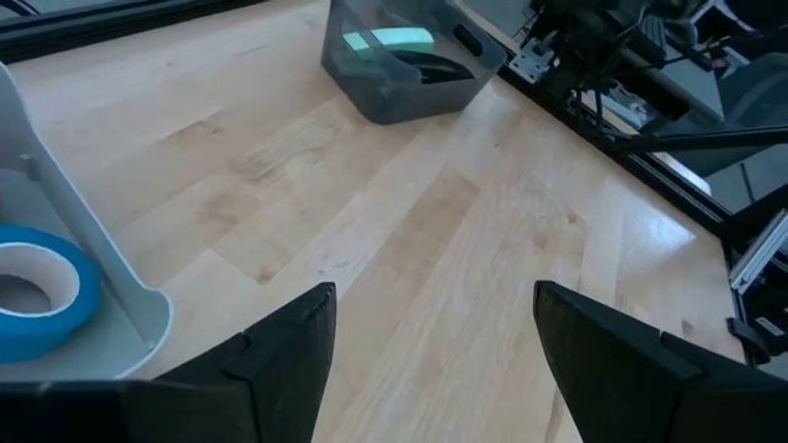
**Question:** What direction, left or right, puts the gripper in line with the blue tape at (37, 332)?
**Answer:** left

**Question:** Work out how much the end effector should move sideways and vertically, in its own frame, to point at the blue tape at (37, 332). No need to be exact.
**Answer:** 7in to the left, then 2in down

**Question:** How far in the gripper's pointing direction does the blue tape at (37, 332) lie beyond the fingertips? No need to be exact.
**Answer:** about 2in

